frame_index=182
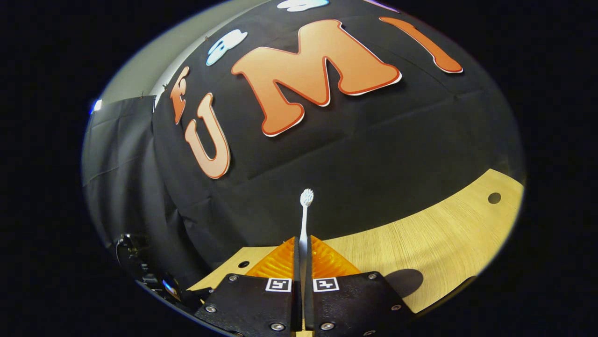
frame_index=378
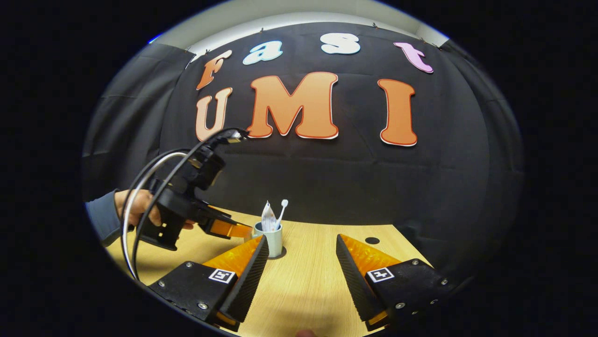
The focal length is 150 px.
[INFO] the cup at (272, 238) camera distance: 33.4 cm
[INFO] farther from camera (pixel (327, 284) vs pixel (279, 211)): pixel (279, 211)
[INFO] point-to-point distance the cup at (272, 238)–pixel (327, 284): 18.4 cm
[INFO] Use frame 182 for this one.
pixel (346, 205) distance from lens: 37.0 cm
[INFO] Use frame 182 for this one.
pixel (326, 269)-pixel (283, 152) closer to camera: pixel (326, 269)
